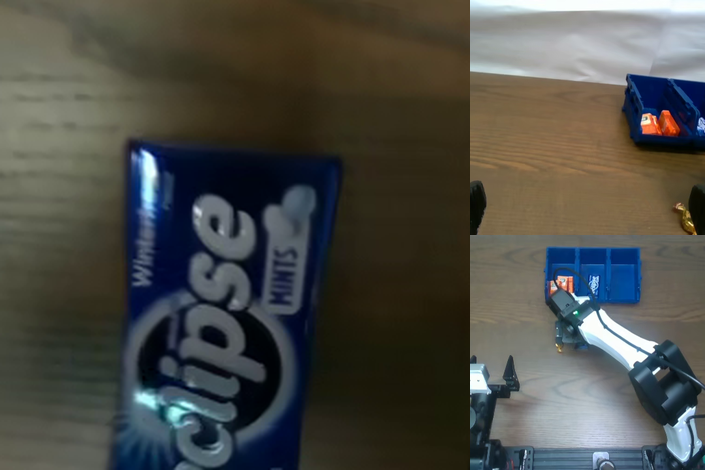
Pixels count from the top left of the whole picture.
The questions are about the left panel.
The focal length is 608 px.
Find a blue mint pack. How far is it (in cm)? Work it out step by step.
Position in the image: (221, 363)
Opposite edges: (126, 334), (307, 349)
Span in the image = √((307 - 126)² + (349 - 334)²) = 182 px
Physical span ≈ 3.2 cm
Depth = focal length × physical span / span in the image = 608 × 3.2 / 182 = 10.7 cm
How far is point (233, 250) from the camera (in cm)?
10.4
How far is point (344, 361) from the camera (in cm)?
13.4
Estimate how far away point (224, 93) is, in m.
0.125
